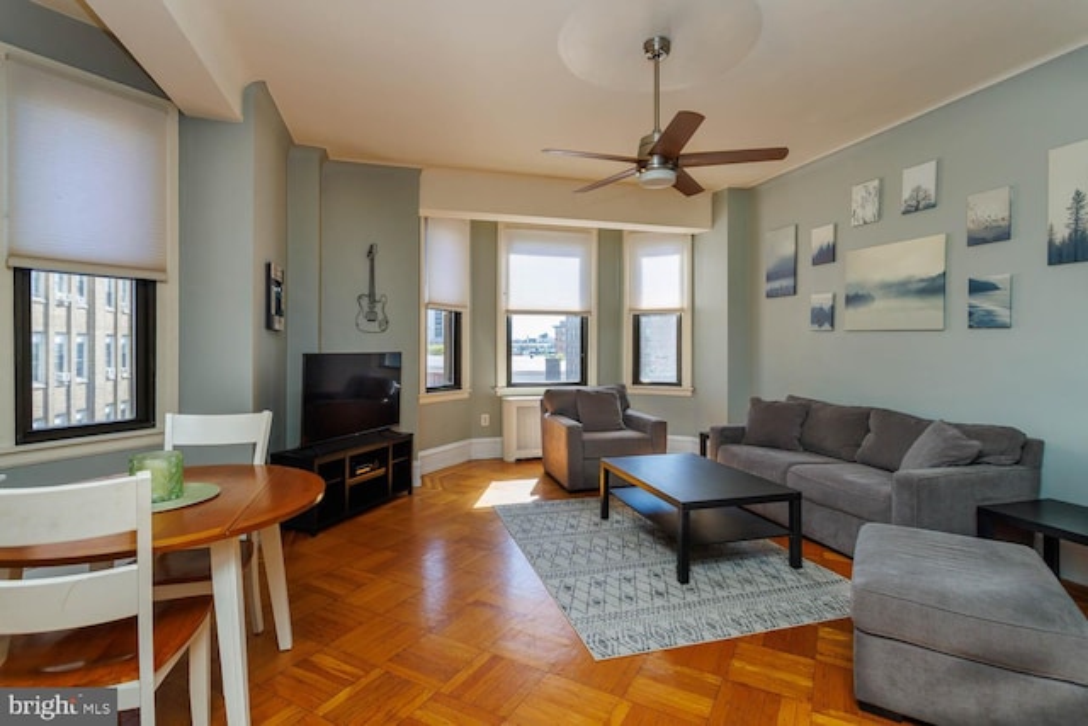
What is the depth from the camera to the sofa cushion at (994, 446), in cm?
288.7
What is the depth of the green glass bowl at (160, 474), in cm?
166.6
